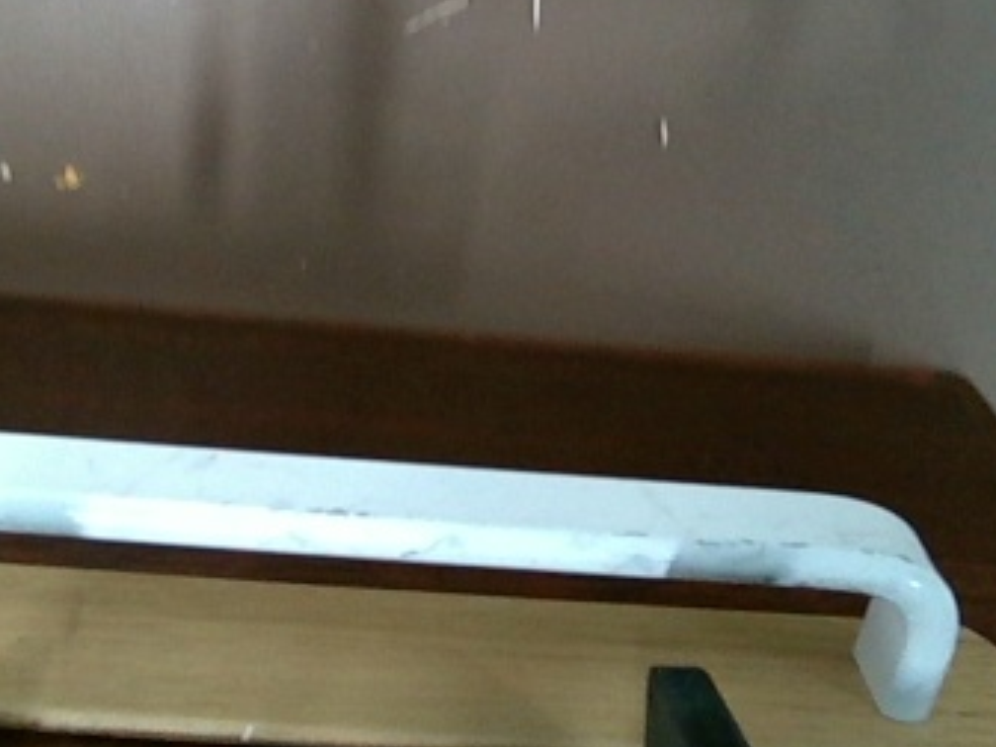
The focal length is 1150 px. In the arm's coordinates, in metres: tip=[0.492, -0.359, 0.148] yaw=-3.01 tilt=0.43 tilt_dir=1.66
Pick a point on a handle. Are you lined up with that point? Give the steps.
Handle: at (348, 523)
Going straight down, the gripper lands at: (310, 693)
Gap right in the image ≈ 0.007 m
Gap up in the image ≈ 0.034 m
Image right, in the arm's axes = (cos(yaw), sin(yaw)) = (cos(-3.01), sin(-3.01)) = (-0.991, -0.131)
Image up, in the arm's axes = (-sin(yaw), cos(yaw)) = (0.131, -0.991)
Move = gap right × image right + gap up × image up = 0.007 × (-0.991, -0.131) + 0.034 × (0.131, -0.991) = (-0.002, -0.035) m
New position = tip + move = (0.492, -0.359) + (-0.002, -0.035) = (0.490, -0.394) m
Length of the move = √((-0.002)² + (-0.035)²) = 0.035 m
Lined up (within 0.02 m)? 0.035 ≥ 0.02, so no
